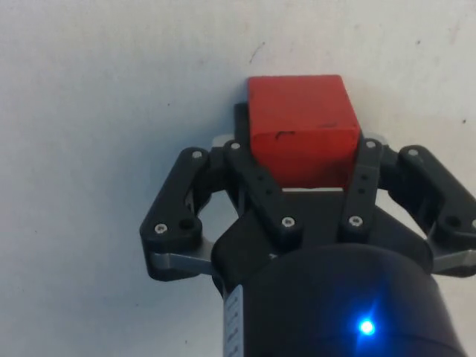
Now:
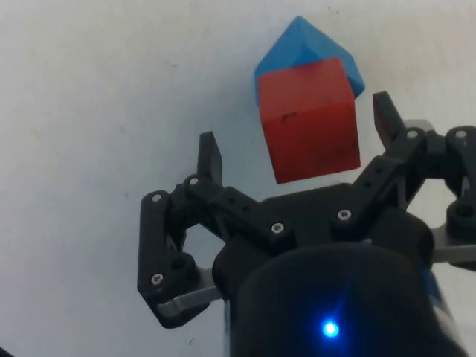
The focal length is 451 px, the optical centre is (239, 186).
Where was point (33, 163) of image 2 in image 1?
out of view
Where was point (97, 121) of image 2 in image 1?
out of view
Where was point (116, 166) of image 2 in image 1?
out of view
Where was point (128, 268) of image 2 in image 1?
[124, 64]
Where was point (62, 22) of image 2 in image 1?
out of view
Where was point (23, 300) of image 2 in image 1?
out of view
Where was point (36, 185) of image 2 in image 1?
out of view
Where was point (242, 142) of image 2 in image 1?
out of view
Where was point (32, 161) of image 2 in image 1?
out of view
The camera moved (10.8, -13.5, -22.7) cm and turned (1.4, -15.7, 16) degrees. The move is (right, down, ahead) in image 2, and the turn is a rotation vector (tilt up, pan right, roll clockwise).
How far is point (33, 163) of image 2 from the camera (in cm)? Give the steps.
In image 1: out of view, so can't triangulate
Depth ≈ 38.4 cm
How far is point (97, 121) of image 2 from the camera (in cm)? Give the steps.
In image 1: out of view, so can't triangulate
Depth ≈ 35.6 cm
